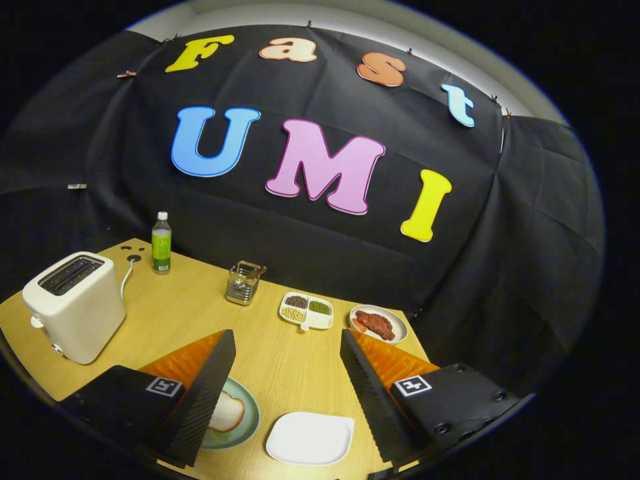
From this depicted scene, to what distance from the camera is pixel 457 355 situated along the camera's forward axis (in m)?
0.692

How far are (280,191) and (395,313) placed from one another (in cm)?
60.9

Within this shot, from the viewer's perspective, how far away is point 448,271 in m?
0.799

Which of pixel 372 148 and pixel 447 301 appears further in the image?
pixel 447 301

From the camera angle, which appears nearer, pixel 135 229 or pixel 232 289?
pixel 232 289

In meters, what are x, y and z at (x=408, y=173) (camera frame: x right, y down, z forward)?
(0.311, -0.262, 0.684)

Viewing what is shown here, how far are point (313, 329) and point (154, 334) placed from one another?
1.240 feet

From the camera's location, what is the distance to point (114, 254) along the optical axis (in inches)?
19.30

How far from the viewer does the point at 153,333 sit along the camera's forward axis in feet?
1.010

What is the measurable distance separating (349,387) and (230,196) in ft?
2.305

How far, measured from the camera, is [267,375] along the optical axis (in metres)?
0.326

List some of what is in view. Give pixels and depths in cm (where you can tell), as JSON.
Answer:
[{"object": "green-labelled bottle", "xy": [161, 243], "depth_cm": 50.2}, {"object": "round green plate", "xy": [252, 415]}, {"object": "wooden table", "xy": [180, 303], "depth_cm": 43.4}, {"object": "metal wire holder", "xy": [245, 283]}, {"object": "white square tray", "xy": [311, 438]}, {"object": "white two-slot toaster", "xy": [77, 307]}]

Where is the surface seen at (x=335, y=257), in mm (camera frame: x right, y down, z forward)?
(52, 69, 747)

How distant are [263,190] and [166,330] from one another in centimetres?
54.1

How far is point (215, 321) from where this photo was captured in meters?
0.424

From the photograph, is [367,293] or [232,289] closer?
[232,289]

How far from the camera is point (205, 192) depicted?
2.159 ft

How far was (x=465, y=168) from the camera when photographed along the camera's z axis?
0.684 m
